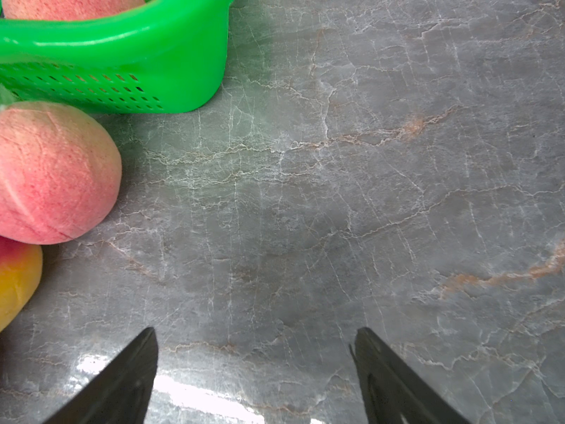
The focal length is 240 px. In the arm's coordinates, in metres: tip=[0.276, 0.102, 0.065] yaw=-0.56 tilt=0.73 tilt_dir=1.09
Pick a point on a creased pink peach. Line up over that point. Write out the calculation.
Creased pink peach: at (32, 172)
Spot straight below the gripper: (259, 318)
Gap right in the image ≈ -0.103 m
Gap up in the image ≈ 0.066 m
Image right, in the arm's axes = (cos(yaw), sin(yaw)) = (cos(-0.56), sin(-0.56)) = (0.847, -0.531)
Image up, in the arm's axes = (-sin(yaw), cos(yaw)) = (0.531, 0.847)
Move = gap right · image right + gap up · image up = -0.103 · (0.847, -0.531) + 0.066 · (0.531, 0.847) = (-0.052, 0.111) m
Goal = tip + move = (0.276, 0.102) + (-0.052, 0.111) = (0.224, 0.213) m
Distance to move = √((-0.052)² + 0.111²) = 0.123 m
Already lined up (within 0.02 m)? 0.123 ≥ 0.02, so no
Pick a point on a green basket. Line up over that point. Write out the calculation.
Green basket: at (114, 40)
Spot straight below the gripper: (259, 318)
Gap right in the image ≈ -0.047 m
Gap up in the image ≈ 0.099 m
Image right, in the arm's axes = (cos(yaw), sin(yaw)) = (cos(-0.56), sin(-0.56)) = (0.847, -0.531)
Image up, in the arm's axes = (-sin(yaw), cos(yaw)) = (0.531, 0.847)
Move = gap right · image right + gap up · image up = -0.047 · (0.847, -0.531) + 0.099 · (0.531, 0.847) = (0.013, 0.109) m
Goal = tip + move = (0.276, 0.102) + (0.013, 0.109) = (0.289, 0.211) m
Distance to move = √(0.013² + 0.109²) = 0.110 m
Already lined up (within 0.02 m)? 0.110 ≥ 0.02, so no
